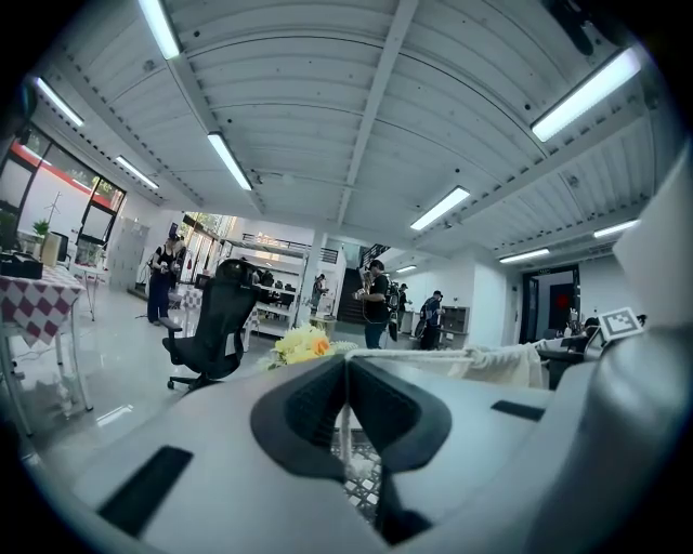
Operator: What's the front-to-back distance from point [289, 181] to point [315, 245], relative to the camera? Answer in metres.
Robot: 1.56
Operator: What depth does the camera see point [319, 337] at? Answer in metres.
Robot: 0.31
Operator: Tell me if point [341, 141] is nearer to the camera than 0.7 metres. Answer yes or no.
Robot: No
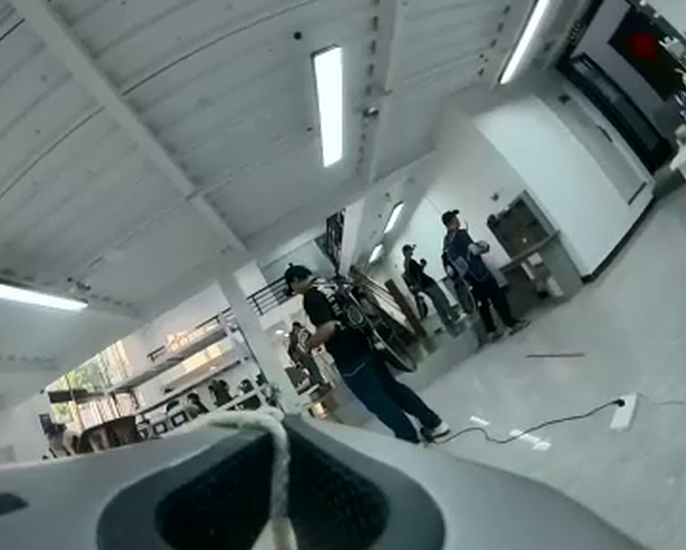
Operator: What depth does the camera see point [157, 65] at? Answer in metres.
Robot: 1.29
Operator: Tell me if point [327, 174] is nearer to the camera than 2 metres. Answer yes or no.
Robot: No
